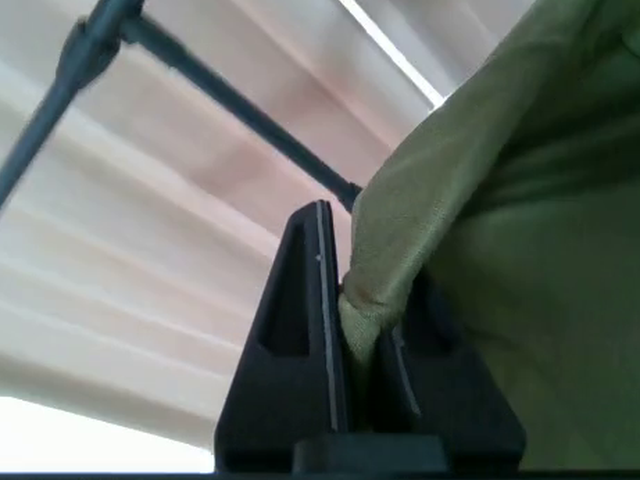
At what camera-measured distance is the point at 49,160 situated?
2.170ft

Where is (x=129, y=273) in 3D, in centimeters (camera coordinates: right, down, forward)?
(-36.8, 6.5, 85.7)

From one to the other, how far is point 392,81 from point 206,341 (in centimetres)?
72.0

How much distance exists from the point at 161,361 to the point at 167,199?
522 millimetres

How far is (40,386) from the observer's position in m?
1.06

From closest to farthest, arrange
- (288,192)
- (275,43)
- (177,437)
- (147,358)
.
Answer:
(275,43) < (288,192) < (147,358) < (177,437)

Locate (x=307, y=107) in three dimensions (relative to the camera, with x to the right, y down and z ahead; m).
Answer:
(-0.020, -0.196, 0.661)

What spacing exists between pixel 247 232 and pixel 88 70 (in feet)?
1.74

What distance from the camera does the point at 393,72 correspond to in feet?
2.10

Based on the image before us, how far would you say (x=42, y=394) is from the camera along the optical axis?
41.64 inches

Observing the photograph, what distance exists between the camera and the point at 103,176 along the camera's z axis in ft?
2.28

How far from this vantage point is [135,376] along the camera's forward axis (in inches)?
44.41

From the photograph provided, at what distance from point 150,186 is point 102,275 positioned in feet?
0.82

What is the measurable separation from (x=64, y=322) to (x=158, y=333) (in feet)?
0.64

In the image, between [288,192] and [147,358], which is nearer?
[288,192]

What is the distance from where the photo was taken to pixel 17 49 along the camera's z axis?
1.788 feet

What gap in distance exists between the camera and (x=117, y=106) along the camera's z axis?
2.015 ft

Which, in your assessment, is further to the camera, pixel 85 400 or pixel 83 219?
pixel 85 400

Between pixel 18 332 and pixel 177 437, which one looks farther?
pixel 177 437

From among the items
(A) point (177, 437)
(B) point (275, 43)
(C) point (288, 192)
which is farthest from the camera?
(A) point (177, 437)

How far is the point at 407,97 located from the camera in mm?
672

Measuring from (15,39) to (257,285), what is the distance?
569 millimetres

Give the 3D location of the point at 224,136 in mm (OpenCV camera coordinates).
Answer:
(-145, -156, 672)
